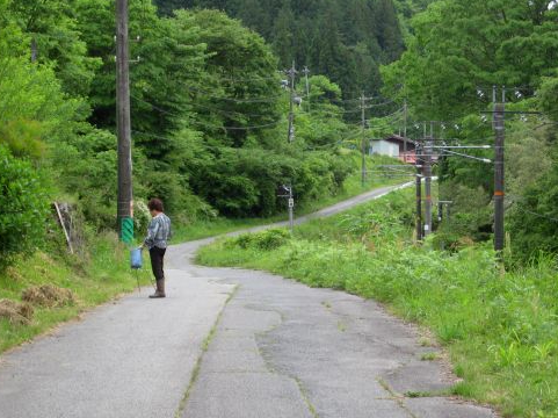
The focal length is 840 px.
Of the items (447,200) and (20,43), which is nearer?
(20,43)

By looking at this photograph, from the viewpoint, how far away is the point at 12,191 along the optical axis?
12.7m

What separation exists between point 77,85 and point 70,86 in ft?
2.26

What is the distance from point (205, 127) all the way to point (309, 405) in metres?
61.0

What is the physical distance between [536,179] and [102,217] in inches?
764

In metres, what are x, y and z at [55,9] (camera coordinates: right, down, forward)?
(-9.31, -8.27, 35.13)

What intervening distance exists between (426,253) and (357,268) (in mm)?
1806

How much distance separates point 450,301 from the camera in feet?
42.8

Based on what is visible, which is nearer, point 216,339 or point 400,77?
point 216,339

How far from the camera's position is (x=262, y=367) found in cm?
860

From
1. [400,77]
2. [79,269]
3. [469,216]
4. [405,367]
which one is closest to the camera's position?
[405,367]

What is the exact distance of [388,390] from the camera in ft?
25.1

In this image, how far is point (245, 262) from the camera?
37265 millimetres

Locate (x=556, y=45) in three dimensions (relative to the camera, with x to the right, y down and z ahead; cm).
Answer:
(1496, -879, 4508)

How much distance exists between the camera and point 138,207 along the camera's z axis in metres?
41.5

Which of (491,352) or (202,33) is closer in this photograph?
(491,352)

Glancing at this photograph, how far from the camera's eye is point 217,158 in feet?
210

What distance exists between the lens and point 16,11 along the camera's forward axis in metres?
33.3

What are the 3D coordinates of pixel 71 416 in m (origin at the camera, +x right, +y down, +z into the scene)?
(-1.58, 1.58, 6.49)

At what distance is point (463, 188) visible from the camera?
2049 inches

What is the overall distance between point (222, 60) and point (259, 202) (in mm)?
13069

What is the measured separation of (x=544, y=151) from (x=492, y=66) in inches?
369

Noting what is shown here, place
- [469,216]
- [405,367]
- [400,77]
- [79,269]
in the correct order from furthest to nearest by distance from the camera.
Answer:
[400,77], [469,216], [79,269], [405,367]
